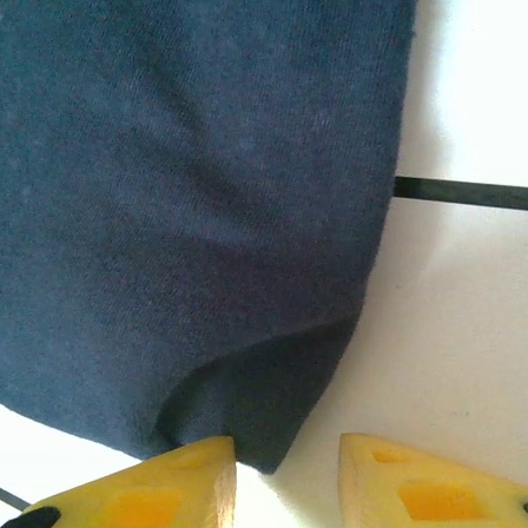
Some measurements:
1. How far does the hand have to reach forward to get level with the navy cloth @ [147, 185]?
27 mm.
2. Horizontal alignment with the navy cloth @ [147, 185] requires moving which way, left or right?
Left.
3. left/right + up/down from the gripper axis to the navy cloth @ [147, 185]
Left: 29 mm, up: 48 mm.
